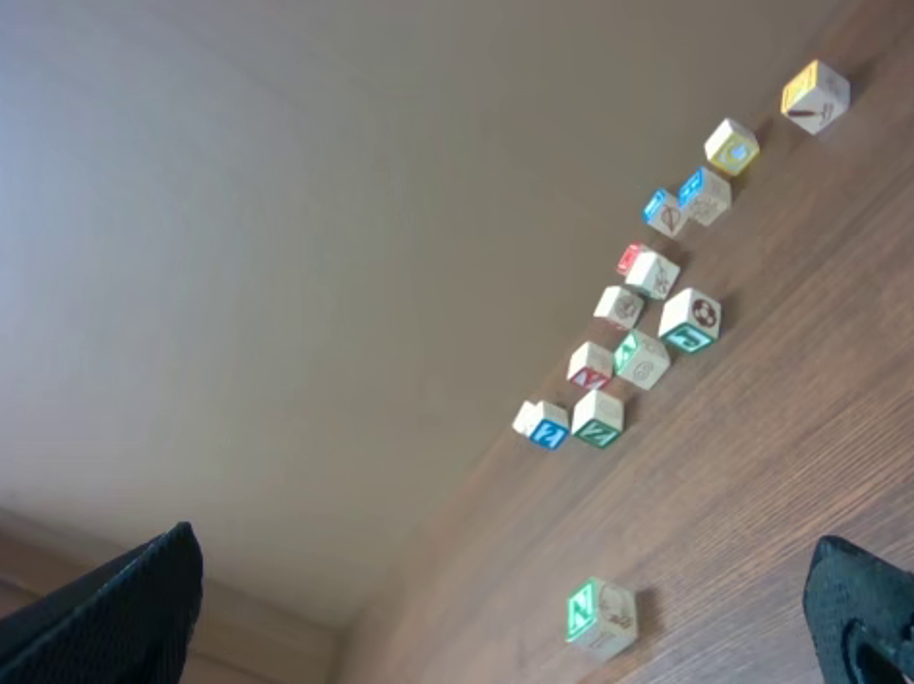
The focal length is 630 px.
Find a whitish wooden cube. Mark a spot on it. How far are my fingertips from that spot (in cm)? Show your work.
Where the fingertips would meet: pixel (503, 564), depth ≈ 9.5 cm
Whitish wooden cube: pixel (601, 617), depth ≈ 35.5 cm
Ahead = object depth - fingertip depth = 35.5 - 9.5 = 26.0 cm
Right of the fingertips ≈ 5.6 cm
Down from the fingertips ≈ 12.6 cm
Distance = √(ahead² + right² + down²) = √(26.0² + 5.6² + 12.6²) = 29.4 cm
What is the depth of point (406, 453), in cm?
81.6
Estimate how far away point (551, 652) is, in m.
0.43
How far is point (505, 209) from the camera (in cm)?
61.7
